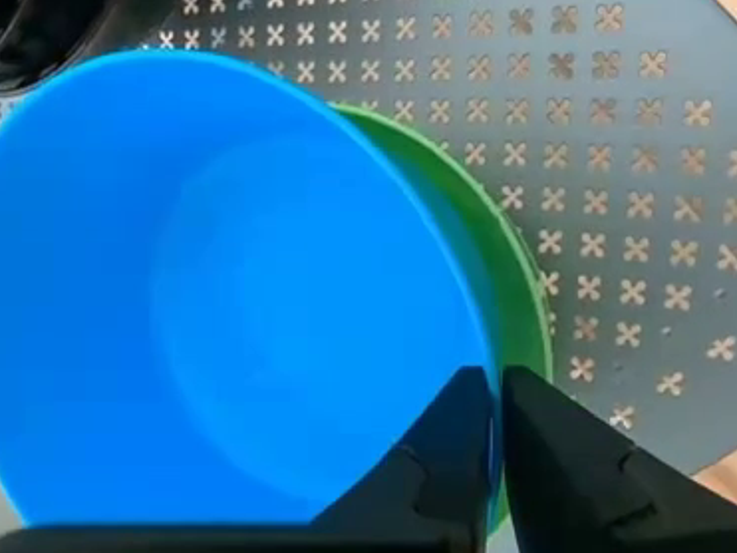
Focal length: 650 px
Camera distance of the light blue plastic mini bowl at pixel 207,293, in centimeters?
Around 17.0 centimeters
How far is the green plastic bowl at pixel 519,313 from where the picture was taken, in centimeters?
Around 13.4 centimeters
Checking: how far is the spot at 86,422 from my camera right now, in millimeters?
Around 157 millimeters
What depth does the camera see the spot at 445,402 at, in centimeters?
Around 8.8 centimeters
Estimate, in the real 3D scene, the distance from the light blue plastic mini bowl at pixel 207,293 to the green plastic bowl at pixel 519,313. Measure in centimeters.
Around 8.1 centimeters
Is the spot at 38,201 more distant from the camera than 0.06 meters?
Yes
